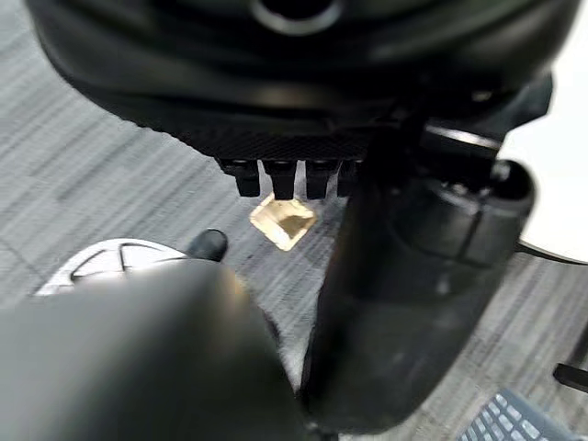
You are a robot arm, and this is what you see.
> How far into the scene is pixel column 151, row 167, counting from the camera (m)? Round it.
0.60 meters
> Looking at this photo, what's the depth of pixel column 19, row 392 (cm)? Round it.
9 centimeters
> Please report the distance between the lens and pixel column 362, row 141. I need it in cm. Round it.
7 centimeters
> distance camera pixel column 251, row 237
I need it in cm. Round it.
61 centimeters
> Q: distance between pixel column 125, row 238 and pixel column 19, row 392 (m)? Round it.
0.57 meters
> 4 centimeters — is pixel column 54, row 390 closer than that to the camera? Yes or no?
no
